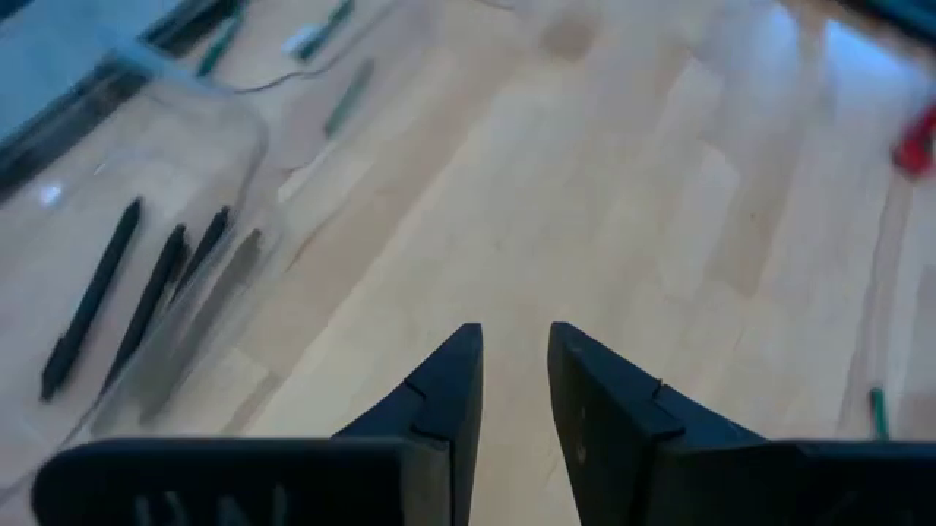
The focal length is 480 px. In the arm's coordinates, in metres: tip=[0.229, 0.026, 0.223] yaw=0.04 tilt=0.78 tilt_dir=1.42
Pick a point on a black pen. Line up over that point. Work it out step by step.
Black pen: pixel (66, 349)
Where the gripper would land: (423, 433)
Offset right in the picture ≈ -0.233 m
Offset up in the picture ≈ 0.046 m
Picture right, in the arm's axes = (cos(yaw), sin(yaw)) = (cos(0.04), sin(0.04)) = (0.999, 0.040)
Picture up, in the arm's axes = (-sin(yaw), cos(yaw)) = (-0.040, 0.999)
Move = offset right × picture right + offset up × picture up = -0.233 × (0.999, 0.040) + 0.046 × (-0.040, 0.999) = (-0.235, 0.037) m
Goal = tip + move = (0.229, 0.026) + (-0.235, 0.037) = (-0.006, 0.063) m
Length of the move = √((-0.235)² + 0.037²) = 0.238 m
Lined up to begin with (within 0.02 m)? 0.238 ≥ 0.02, so no
